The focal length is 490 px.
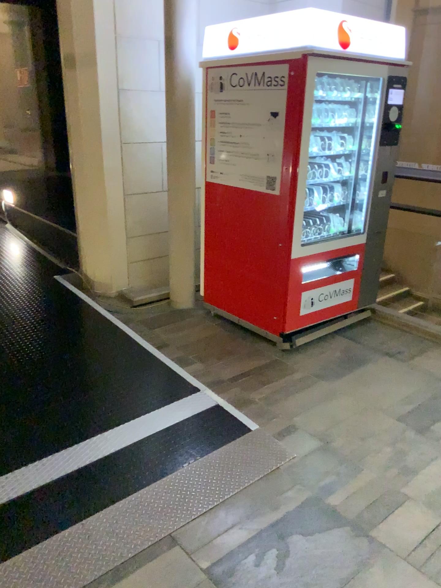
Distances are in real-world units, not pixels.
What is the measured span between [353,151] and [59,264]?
282cm

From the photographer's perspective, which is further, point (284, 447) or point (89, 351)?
point (89, 351)

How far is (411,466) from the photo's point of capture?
88.1 inches

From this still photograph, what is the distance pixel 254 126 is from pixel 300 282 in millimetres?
1058

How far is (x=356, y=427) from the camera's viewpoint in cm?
252

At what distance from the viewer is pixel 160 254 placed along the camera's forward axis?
14.6ft

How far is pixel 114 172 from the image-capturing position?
154 inches

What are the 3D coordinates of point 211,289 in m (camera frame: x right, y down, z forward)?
(-0.06, 0.01, 3.76)

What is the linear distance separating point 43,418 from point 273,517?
4.07 ft

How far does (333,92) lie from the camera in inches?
165

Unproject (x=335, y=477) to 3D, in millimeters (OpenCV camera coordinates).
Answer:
(515, 847, 2170)

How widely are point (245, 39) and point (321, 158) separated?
158 cm

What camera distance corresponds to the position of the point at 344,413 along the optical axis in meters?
2.64

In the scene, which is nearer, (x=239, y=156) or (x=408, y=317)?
(x=239, y=156)

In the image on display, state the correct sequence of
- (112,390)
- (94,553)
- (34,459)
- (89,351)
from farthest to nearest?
(89,351) > (112,390) > (34,459) > (94,553)

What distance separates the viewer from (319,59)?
2832 mm

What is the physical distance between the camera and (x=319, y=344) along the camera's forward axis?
341 centimetres

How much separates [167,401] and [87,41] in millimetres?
2641

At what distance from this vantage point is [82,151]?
12.5 ft

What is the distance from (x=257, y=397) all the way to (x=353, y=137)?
2623 mm

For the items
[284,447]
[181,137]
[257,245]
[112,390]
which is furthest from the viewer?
[181,137]

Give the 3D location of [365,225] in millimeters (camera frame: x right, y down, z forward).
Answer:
(1043, -447, 3490)

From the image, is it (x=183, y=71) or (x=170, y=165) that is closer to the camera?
(x=183, y=71)
